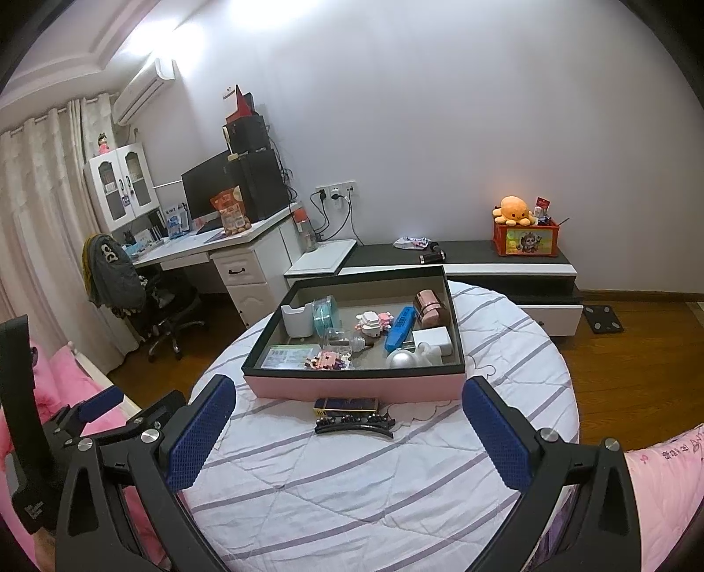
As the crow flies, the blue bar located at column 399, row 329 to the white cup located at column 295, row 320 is 0.164m.
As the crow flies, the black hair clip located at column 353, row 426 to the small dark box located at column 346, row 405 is 0.029m.
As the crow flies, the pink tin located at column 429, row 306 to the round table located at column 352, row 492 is 0.262m.
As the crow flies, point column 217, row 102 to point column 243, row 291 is 1.318m.
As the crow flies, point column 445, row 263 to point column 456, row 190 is 0.421m.
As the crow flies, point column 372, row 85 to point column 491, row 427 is 1.498m.
